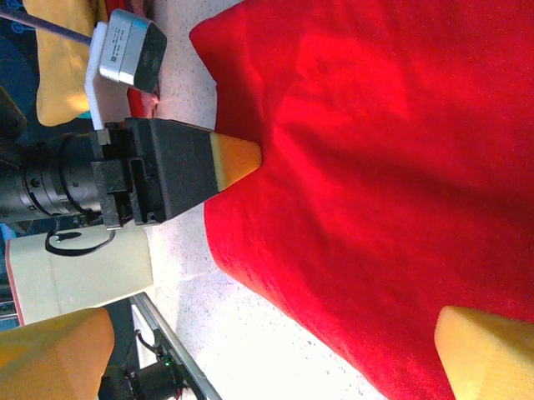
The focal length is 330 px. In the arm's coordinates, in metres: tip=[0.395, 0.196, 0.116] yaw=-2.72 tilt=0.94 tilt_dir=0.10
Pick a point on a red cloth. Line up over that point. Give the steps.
Red cloth: pixel (385, 212)
Where the gripper would land: (425, 256)
Error right in the image: about -0.020 m
Error up in the image: about 0.016 m
Image right, in the arm's axes = (cos(yaw), sin(yaw)) = (cos(-2.72), sin(-2.72)) = (-0.912, -0.409)
Image up, in the arm's axes = (-sin(yaw), cos(yaw)) = (0.409, -0.912)
Move = error right * image right + error up * image up = -0.020 * (-0.912, -0.409) + 0.016 * (0.409, -0.912) = (0.025, -0.006) m
Goal = tip + move = (0.395, 0.196) + (0.025, -0.006) = (0.420, 0.190) m
Length of the move = sqrt(0.025^2 + (-0.006)^2) = 0.026 m
Lined up before the move (within 0.02 m)? 0.026 >= 0.02, so no
